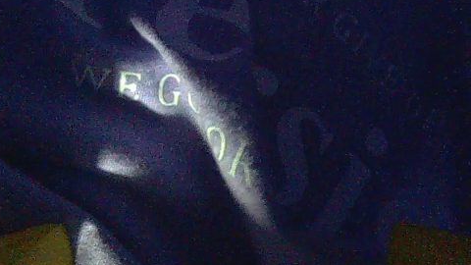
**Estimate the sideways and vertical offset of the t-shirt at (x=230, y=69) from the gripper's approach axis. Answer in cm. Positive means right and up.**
0.1, 3.0

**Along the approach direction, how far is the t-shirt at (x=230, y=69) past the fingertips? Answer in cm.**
3.9

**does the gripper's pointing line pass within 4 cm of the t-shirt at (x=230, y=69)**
yes

